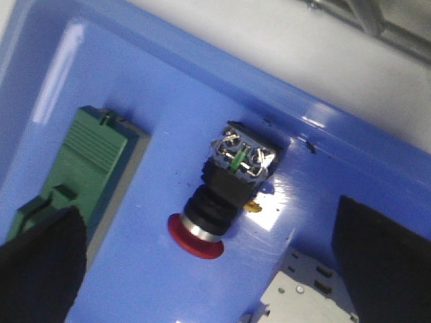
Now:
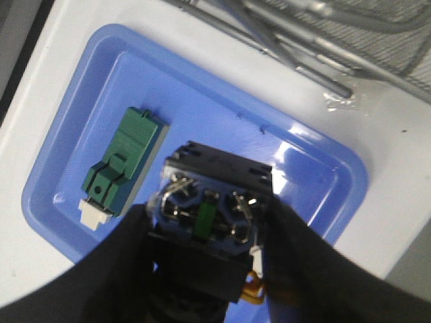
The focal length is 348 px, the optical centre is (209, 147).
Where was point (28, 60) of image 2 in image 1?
out of view
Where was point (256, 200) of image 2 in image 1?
moved
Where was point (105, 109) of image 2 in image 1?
[50, 110]
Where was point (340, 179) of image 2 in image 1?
out of view
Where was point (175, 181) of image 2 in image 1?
moved
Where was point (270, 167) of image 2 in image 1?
moved
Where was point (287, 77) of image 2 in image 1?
[356, 50]
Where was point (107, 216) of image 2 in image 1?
hidden
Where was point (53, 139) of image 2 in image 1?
out of view
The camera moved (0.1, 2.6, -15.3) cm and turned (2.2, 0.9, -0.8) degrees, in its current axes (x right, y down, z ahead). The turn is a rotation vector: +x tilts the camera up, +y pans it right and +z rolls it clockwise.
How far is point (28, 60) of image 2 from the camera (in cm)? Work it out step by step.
In image 1: out of view, so can't triangulate
Depth ≈ 46.2 cm
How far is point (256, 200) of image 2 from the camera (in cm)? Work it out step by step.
In image 1: it moved, so can't triangulate
Depth ≈ 10.8 cm
